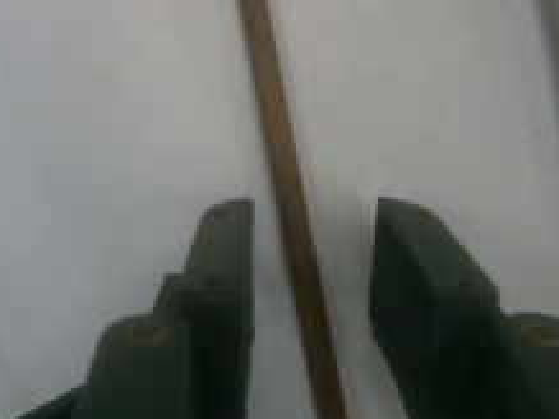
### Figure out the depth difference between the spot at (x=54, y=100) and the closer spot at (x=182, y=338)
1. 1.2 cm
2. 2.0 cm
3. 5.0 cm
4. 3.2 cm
3

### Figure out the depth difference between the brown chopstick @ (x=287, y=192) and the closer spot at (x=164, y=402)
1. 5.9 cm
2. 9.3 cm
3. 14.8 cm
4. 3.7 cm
1

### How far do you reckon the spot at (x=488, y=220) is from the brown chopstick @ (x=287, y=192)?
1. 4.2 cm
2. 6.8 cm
1

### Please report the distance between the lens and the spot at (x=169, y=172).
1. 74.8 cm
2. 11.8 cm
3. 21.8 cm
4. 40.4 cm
2

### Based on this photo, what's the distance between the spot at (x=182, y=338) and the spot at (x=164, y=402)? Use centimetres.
1.1 cm

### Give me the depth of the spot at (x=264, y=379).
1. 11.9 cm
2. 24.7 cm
1

